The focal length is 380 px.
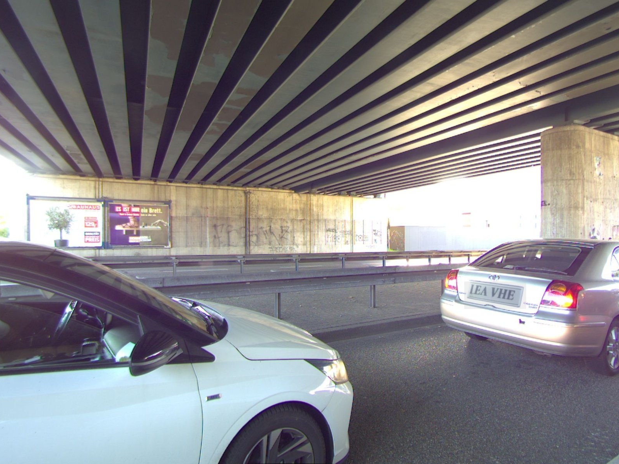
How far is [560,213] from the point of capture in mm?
12576

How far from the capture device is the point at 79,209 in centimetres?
2158

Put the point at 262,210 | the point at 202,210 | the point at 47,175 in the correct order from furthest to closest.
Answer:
the point at 262,210, the point at 202,210, the point at 47,175

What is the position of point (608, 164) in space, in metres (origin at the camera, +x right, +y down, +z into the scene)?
(10.35, -2.23, 13.76)

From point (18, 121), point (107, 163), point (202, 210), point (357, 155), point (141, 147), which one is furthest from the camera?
point (202, 210)

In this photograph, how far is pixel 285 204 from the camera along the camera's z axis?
2922 cm

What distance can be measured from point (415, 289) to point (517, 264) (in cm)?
465

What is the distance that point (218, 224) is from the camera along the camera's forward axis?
26276 mm

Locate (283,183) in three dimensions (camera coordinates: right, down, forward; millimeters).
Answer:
(-2049, -3633, 29397)

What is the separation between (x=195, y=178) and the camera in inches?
1004

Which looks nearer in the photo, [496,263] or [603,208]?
[496,263]

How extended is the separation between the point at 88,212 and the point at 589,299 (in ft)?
78.3

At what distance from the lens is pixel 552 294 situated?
4.14 metres

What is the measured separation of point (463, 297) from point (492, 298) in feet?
1.18

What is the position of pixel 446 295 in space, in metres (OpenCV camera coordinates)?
(1.76, 0.79, 5.01)

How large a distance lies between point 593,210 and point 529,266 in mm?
11179

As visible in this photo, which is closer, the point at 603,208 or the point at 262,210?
the point at 603,208

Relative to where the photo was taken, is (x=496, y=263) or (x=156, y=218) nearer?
(x=496, y=263)

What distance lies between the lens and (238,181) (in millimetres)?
27502

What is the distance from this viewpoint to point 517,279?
4.33 metres

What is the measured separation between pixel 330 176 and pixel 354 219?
20.4 ft

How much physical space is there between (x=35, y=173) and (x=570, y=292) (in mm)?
24670

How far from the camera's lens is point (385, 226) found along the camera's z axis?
35.5m
